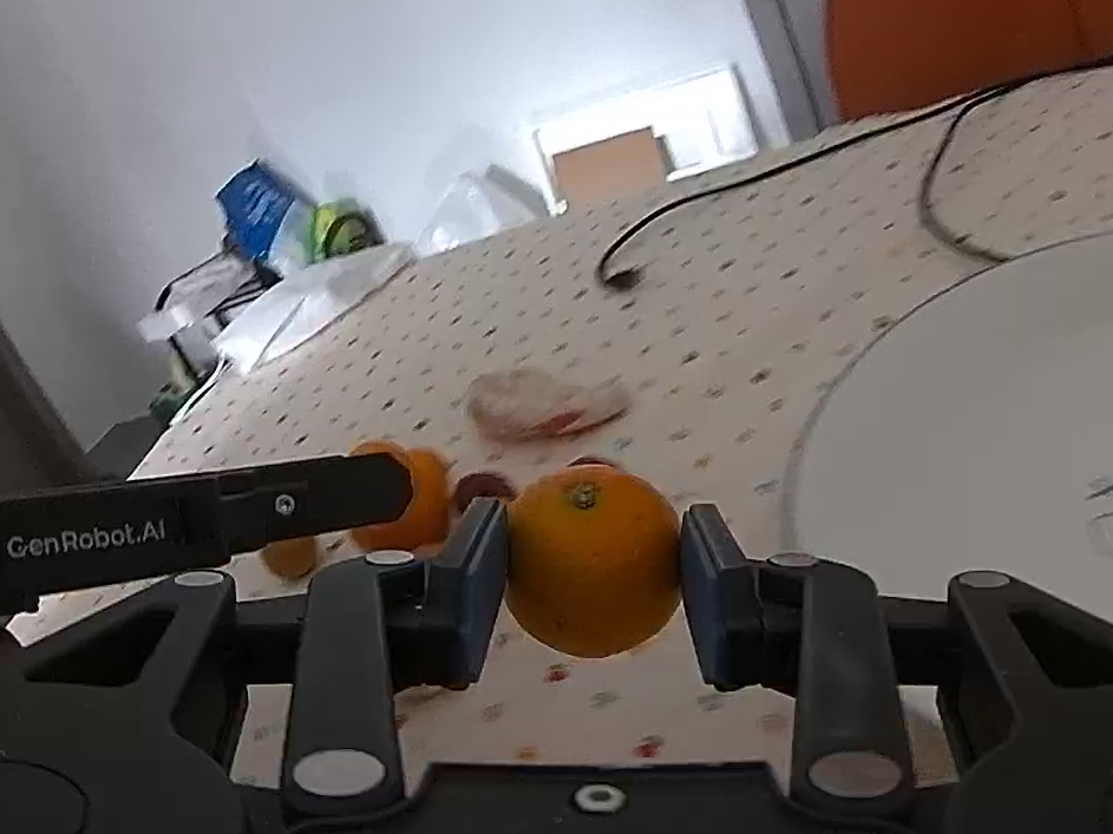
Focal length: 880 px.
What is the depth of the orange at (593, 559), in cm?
13.0
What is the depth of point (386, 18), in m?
1.771
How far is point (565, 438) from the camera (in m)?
0.357
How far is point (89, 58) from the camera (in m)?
1.950
